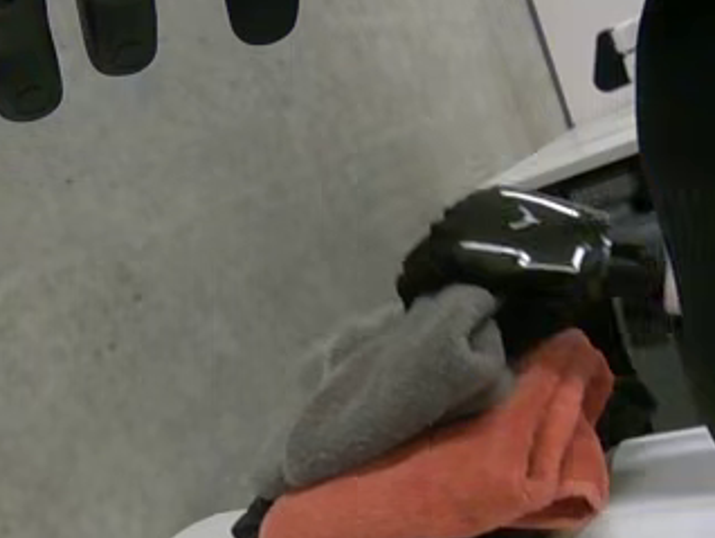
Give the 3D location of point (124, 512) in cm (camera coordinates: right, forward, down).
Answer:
(-23.4, 85.4, 24.4)

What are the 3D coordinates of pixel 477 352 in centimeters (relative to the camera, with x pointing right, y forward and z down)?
(7.0, 52.7, 5.0)

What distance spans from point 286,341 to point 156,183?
279 millimetres

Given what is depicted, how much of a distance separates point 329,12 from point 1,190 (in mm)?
860

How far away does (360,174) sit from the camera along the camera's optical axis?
1504 mm

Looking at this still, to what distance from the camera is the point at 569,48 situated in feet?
8.298

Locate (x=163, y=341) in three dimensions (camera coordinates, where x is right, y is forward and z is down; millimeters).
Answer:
(-219, 977, 81)

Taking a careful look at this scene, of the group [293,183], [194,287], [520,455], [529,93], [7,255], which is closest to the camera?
[520,455]

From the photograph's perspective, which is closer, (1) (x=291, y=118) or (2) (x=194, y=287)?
(2) (x=194, y=287)

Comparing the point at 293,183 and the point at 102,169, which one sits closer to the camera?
the point at 102,169

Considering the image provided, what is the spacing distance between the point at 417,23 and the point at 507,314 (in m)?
1.428

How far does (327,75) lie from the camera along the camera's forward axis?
4.914 ft

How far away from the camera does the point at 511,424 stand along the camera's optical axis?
1.665ft

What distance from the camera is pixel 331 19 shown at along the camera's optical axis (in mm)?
1562

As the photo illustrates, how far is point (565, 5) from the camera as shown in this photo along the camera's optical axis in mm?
2513

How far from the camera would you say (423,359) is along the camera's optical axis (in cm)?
52.7

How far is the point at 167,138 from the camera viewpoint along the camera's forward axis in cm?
108.7

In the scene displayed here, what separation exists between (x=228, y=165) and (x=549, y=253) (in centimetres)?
71.1

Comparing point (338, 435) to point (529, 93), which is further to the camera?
point (529, 93)

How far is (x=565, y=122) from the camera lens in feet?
8.704

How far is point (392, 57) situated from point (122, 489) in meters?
1.123

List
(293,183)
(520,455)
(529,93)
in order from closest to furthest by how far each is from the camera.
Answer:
(520,455), (293,183), (529,93)

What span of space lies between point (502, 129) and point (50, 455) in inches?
63.38
